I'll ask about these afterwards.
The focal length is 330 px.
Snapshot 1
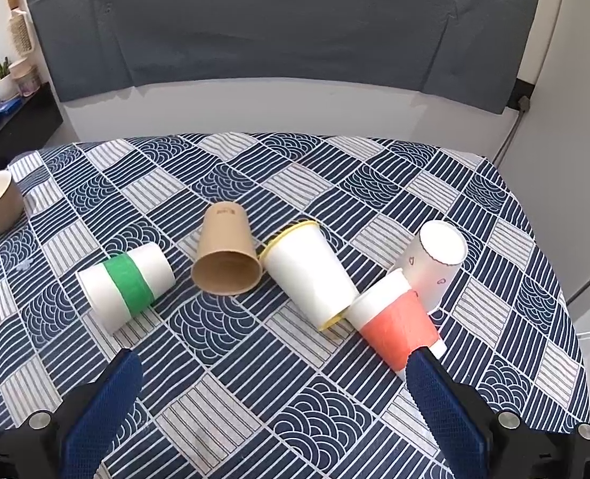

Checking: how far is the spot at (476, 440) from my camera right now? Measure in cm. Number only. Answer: 6.0
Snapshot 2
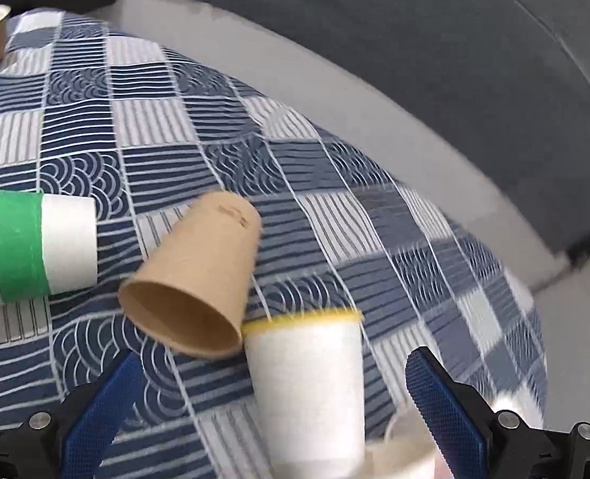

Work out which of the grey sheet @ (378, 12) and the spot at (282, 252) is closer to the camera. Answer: spot at (282, 252)
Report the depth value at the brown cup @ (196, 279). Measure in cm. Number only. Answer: 15.0
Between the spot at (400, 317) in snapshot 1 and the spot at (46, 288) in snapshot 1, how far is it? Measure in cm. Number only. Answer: 40.5
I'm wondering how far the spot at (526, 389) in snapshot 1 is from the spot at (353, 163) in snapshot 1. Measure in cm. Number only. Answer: 40.0
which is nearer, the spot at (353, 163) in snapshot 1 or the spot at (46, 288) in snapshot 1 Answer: spot at (46, 288) in snapshot 1
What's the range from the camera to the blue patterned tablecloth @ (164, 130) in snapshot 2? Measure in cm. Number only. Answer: 27.6
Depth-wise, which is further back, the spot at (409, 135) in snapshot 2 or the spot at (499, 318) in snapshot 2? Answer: spot at (409, 135) in snapshot 2
